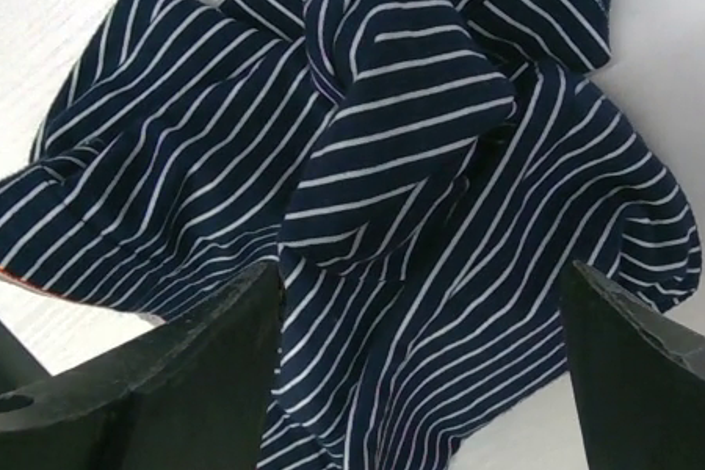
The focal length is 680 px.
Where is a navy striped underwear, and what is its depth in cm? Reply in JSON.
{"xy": [353, 126], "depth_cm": 16.6}
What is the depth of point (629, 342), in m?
0.10
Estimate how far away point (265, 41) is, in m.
0.19
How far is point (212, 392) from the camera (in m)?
0.10
